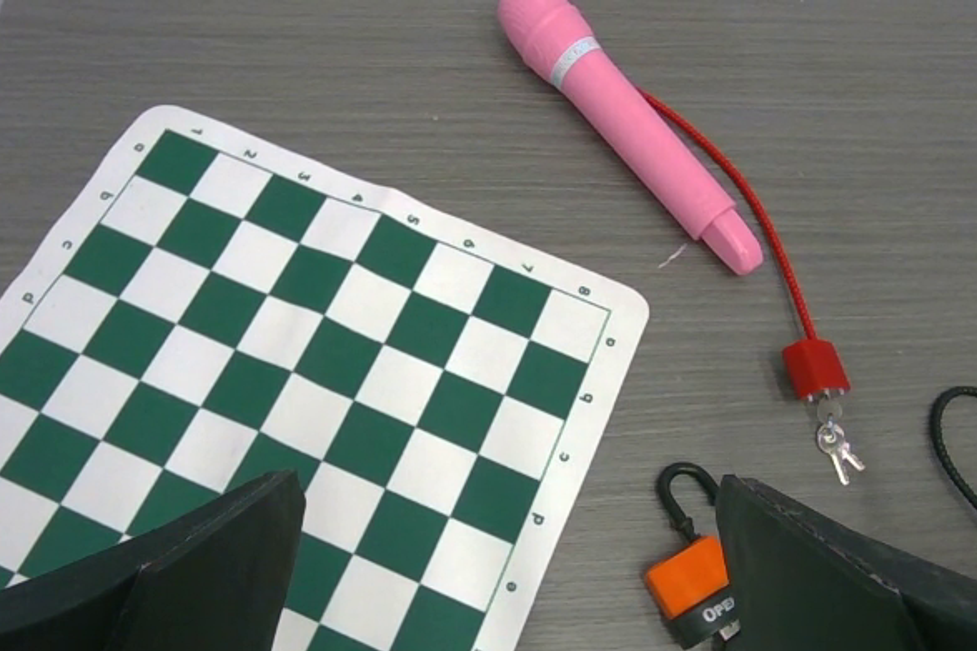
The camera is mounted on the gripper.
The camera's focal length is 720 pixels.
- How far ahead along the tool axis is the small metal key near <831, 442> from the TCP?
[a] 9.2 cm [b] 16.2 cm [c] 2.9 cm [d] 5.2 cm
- b
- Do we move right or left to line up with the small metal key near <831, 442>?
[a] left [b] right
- b
